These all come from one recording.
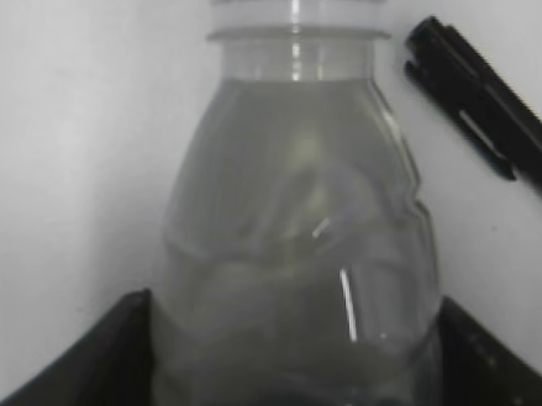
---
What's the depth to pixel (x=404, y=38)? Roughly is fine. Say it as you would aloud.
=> fourteen centimetres
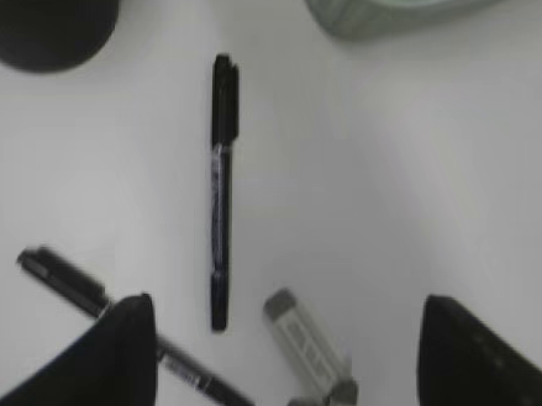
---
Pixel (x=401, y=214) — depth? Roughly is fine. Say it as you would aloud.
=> thirty-three centimetres
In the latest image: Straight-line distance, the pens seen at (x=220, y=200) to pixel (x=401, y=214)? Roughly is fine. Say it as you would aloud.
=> ten centimetres
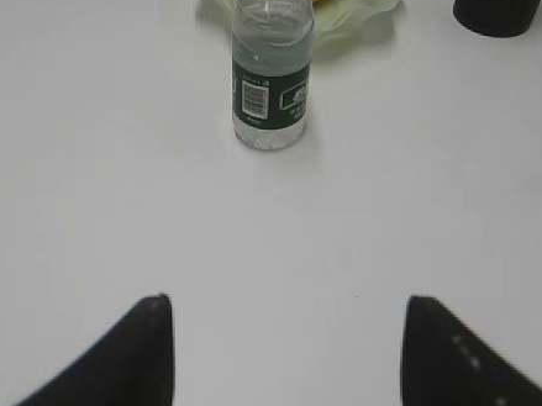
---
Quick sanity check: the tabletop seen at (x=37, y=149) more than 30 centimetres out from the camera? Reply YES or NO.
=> YES
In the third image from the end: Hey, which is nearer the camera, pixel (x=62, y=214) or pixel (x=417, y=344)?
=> pixel (x=417, y=344)
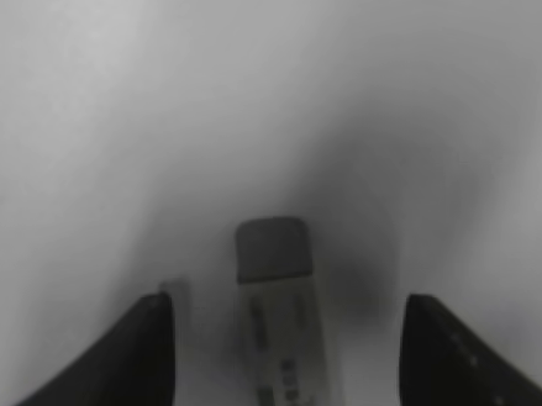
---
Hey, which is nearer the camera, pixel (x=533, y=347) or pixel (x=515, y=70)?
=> pixel (x=515, y=70)
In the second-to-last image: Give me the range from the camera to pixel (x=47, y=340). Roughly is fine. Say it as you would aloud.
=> thirty-six centimetres
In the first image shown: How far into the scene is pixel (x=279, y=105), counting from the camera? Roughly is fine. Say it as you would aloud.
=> thirteen centimetres
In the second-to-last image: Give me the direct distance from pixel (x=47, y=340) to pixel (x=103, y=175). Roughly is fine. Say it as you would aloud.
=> thirteen centimetres
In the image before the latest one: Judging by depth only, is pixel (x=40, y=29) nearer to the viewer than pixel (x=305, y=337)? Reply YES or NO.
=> NO
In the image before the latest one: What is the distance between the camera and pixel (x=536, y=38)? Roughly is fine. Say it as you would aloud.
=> fifty-eight centimetres
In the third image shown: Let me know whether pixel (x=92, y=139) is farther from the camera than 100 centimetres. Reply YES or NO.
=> NO
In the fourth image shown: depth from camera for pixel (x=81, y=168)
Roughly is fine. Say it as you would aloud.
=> ten centimetres
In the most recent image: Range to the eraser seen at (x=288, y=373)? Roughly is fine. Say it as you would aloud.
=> eleven centimetres
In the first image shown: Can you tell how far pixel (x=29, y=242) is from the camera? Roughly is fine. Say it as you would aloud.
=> fourteen centimetres
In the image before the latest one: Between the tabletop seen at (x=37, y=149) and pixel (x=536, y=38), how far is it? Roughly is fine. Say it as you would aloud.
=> forty-six centimetres
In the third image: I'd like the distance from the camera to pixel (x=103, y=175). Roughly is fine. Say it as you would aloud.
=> forty-five centimetres
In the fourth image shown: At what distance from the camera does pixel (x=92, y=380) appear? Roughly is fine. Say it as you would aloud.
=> nine centimetres
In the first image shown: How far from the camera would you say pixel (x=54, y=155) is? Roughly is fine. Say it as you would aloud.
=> thirteen centimetres
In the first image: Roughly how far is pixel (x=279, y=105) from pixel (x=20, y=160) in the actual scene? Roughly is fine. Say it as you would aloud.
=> six centimetres
